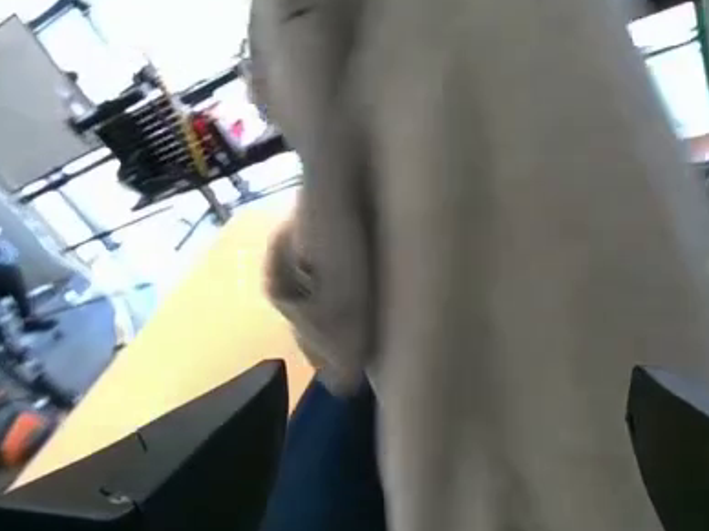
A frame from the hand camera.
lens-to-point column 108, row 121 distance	2307 millimetres
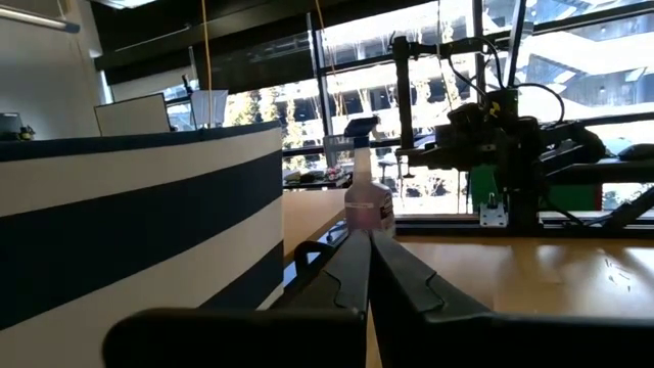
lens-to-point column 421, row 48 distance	1160 millimetres
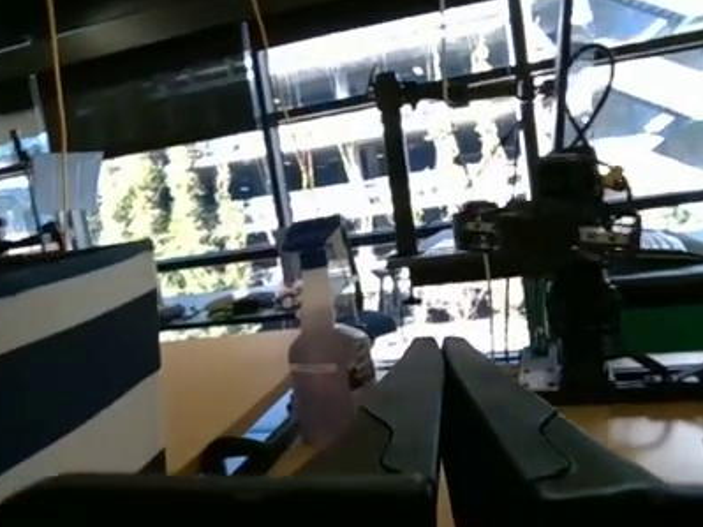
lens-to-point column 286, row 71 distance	3353 millimetres
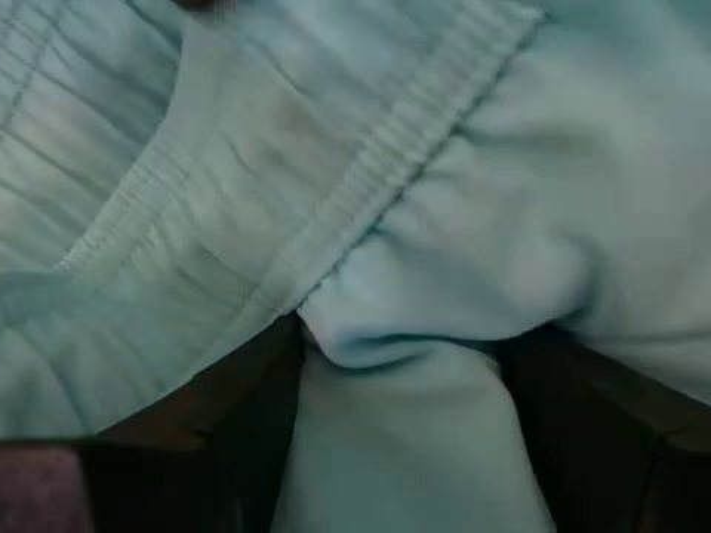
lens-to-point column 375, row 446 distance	98 millimetres
